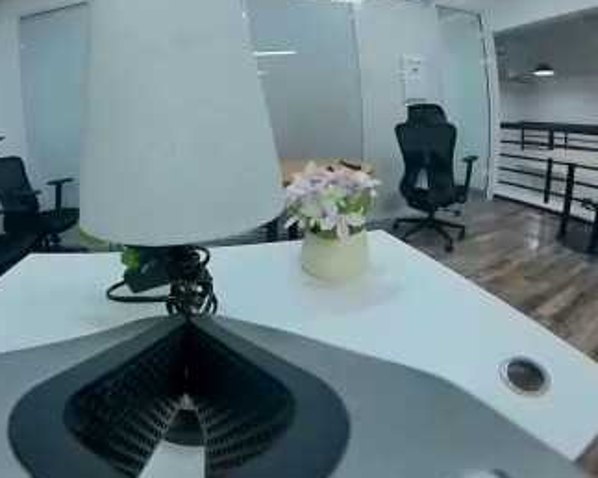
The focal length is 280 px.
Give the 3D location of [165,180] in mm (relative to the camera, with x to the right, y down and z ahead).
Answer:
(-68, -29, 132)

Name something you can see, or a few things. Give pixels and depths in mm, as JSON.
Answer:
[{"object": "lamp", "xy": [178, 113], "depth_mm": 127}]

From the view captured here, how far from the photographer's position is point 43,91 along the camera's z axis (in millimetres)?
1494

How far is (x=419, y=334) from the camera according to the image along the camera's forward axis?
393 mm

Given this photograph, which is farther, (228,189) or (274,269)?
(274,269)

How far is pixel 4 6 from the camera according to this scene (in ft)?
3.265

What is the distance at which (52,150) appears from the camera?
1.708 m

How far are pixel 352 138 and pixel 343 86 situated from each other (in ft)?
1.508

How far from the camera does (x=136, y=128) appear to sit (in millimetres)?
121

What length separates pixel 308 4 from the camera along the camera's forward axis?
1.944 m

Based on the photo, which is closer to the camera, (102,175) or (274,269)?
(102,175)

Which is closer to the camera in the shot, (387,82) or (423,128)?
(423,128)

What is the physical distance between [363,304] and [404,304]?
0.209ft

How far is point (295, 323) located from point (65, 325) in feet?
1.085

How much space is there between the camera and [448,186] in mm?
2144

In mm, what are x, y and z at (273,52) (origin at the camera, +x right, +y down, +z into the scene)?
(-125, -1504, 2002)

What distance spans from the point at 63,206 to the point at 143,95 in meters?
2.659

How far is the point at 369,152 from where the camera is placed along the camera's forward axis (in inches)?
101.31
